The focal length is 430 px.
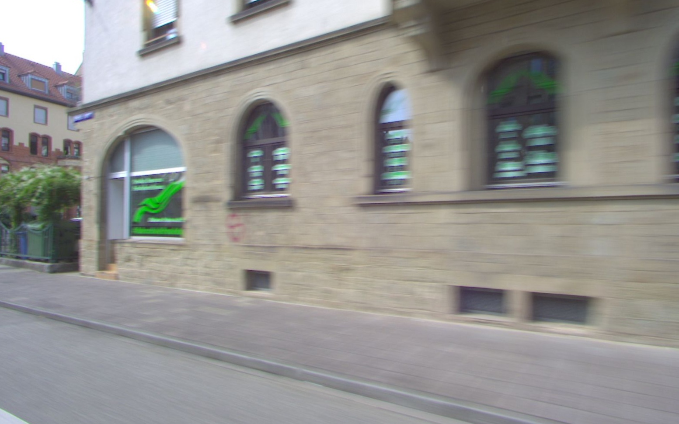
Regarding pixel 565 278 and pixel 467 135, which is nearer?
pixel 565 278

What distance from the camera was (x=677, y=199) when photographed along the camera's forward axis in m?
4.65

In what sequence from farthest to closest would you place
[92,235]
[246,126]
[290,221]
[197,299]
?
[92,235] → [246,126] → [197,299] → [290,221]

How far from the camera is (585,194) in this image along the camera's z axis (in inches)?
203

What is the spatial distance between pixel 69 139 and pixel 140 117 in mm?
47108

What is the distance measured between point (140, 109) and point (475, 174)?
851cm

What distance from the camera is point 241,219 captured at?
8744 millimetres

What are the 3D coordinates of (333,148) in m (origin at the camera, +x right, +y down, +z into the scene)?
(-0.10, -1.05, 7.44)

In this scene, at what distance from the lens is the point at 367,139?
7.06 metres

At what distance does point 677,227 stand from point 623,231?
53 centimetres

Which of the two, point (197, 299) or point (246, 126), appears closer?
point (197, 299)

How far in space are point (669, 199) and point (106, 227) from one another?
1245cm

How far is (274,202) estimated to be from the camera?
811 cm

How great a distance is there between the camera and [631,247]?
4903 millimetres

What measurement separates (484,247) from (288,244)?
3639 mm

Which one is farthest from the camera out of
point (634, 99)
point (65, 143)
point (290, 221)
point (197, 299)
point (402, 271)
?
point (65, 143)

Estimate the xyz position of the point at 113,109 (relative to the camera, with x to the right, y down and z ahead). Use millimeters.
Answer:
(-5873, -2581, 11559)

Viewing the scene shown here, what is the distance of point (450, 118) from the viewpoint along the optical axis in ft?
20.5

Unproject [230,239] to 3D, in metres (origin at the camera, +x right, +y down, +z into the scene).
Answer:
(-2.22, 0.55, 8.90)

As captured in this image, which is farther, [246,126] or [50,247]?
[50,247]

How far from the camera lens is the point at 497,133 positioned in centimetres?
1009

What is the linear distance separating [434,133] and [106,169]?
956 cm

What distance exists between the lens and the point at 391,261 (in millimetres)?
6708
